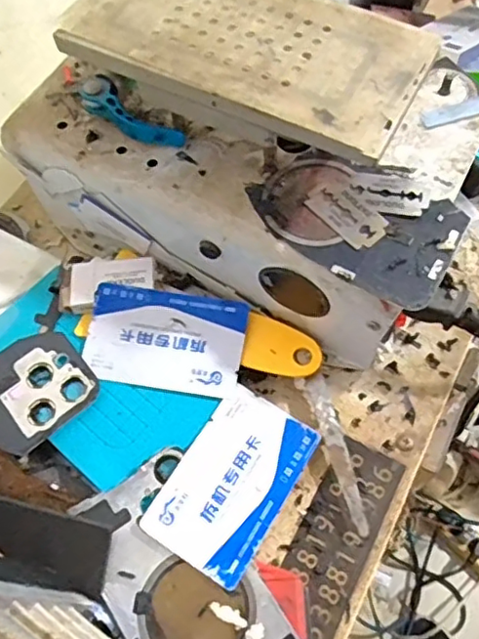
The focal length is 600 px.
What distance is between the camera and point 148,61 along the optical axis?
26.7 centimetres

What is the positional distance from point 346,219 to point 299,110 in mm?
61

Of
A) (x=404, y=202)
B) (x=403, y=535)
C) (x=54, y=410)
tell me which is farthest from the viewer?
(x=403, y=535)

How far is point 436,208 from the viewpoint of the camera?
0.28 metres

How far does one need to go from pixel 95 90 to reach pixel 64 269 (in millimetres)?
103

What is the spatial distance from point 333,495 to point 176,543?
3.25 inches

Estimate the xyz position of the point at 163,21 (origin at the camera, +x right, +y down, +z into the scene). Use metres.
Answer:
(-0.036, -0.141, 0.280)

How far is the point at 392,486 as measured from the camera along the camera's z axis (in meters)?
0.31

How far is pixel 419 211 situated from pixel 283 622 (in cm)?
20.1

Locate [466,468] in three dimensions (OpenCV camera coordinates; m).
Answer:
(0.499, 0.326, 1.309)

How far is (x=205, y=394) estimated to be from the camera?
1.040 feet

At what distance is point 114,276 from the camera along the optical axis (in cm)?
34.1

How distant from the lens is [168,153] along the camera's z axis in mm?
312

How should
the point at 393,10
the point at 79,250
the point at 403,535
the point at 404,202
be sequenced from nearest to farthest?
the point at 404,202 → the point at 79,250 → the point at 393,10 → the point at 403,535

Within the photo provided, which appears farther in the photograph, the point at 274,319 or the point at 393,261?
the point at 274,319

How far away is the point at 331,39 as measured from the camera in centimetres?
26.8

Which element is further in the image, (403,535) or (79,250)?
(403,535)

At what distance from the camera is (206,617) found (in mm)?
278

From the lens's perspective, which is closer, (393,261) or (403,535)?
(393,261)

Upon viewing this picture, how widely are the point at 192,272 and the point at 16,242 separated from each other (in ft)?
0.39

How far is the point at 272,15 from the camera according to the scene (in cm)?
27.6

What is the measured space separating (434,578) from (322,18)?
122.7 centimetres

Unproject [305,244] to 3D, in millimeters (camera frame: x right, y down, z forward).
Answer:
(32, -35, 282)
